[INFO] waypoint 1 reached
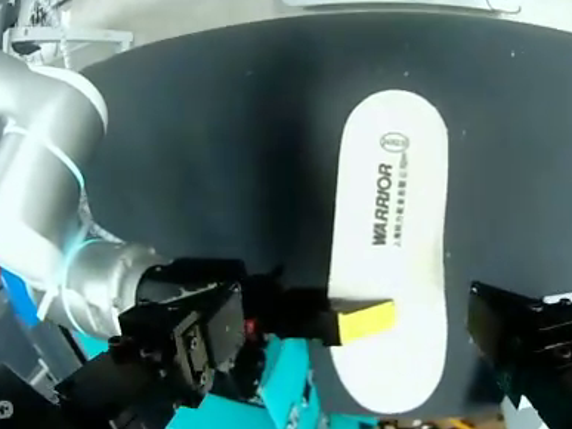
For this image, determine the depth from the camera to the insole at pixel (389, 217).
approximately 181 mm

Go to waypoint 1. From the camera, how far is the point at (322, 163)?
approximately 349 mm

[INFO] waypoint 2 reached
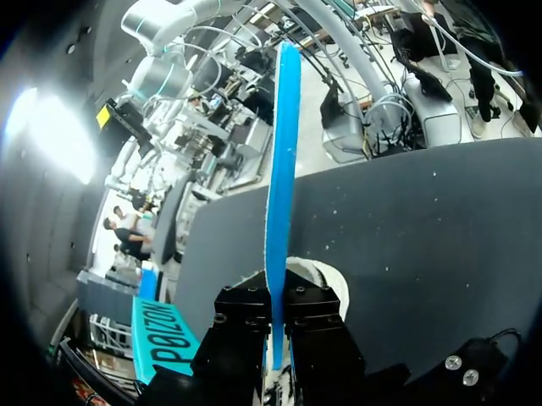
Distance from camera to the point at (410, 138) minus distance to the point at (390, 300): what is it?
approximately 580 mm

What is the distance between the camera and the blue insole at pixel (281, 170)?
approximately 71 mm

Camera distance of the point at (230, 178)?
approximately 2247 mm

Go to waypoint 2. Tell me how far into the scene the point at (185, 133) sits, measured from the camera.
approximately 3077 mm

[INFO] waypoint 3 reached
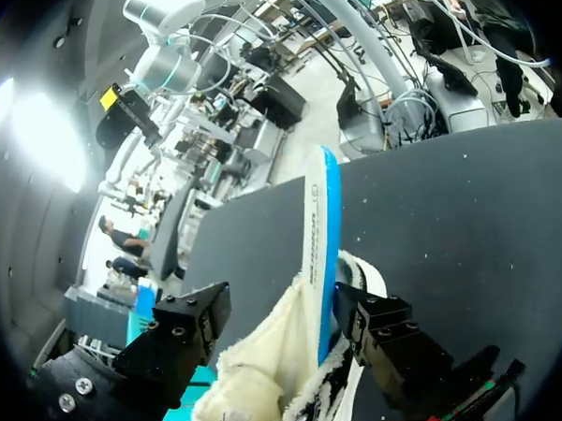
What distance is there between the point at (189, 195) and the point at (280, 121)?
approximately 1376 mm

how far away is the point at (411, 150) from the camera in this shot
approximately 180 mm

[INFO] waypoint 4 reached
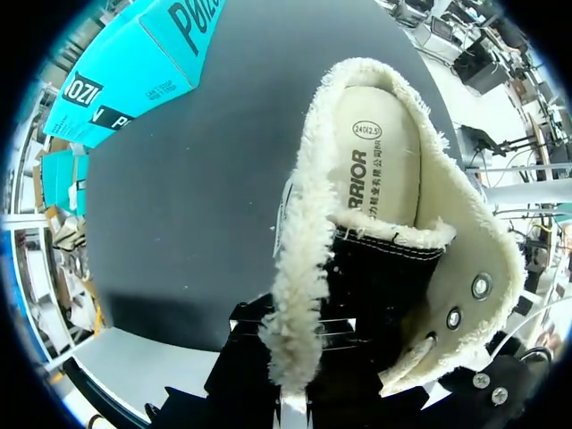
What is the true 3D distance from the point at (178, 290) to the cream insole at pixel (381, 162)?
approximately 253 mm

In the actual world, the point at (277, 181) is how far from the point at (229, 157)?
approximately 63 mm

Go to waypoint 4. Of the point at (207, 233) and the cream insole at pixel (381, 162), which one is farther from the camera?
the point at (207, 233)

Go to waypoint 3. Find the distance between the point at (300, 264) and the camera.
approximately 237 mm

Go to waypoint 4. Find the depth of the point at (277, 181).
approximately 196 mm

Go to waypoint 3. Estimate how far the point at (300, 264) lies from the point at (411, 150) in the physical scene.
approximately 191 mm

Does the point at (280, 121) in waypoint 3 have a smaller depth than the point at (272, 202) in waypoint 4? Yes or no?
no

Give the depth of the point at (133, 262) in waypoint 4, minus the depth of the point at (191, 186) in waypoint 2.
-961 mm

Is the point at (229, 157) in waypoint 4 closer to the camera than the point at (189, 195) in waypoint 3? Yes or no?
yes

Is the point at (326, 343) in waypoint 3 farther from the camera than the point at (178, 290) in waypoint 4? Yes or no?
no

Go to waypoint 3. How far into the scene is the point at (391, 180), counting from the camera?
approximately 189 mm

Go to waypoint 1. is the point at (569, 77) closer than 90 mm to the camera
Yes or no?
no

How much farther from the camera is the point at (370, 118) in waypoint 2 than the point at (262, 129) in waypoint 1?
338 mm

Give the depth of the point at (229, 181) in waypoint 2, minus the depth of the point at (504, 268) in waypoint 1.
1917 mm

